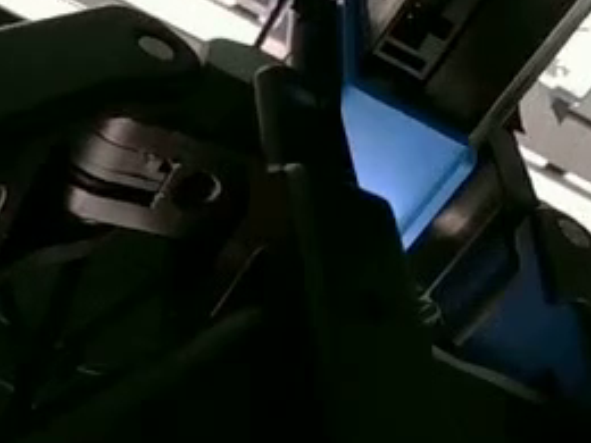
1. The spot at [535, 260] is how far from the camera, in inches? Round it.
Looks like 5 in.
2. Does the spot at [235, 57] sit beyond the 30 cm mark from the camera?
no
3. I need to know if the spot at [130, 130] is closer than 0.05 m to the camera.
no
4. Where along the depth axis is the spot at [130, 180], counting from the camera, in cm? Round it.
Approximately 10 cm.
